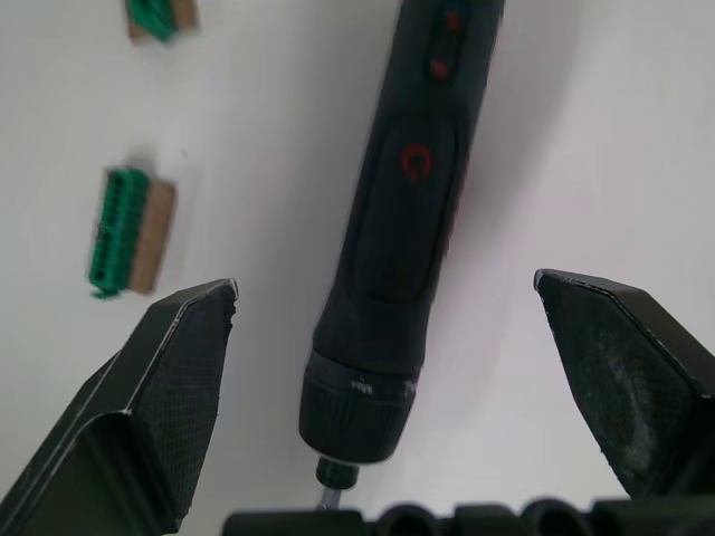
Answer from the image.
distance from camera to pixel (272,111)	15.6cm
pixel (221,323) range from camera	9.6cm
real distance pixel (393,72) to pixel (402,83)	0.6cm
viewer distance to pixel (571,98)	14.4cm
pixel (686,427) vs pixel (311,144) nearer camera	Pixel (686,427)
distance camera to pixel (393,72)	12.3cm
